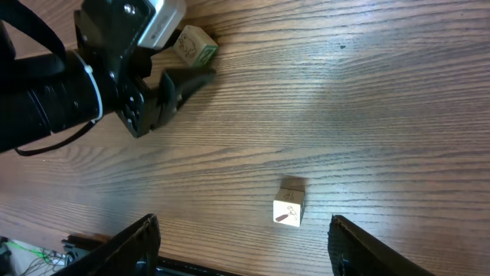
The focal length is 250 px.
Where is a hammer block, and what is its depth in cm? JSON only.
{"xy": [288, 211], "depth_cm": 27.4}
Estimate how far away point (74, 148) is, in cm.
43.8
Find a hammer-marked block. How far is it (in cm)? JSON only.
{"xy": [194, 46], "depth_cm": 25.6}
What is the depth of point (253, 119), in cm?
29.0
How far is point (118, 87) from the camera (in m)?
0.196
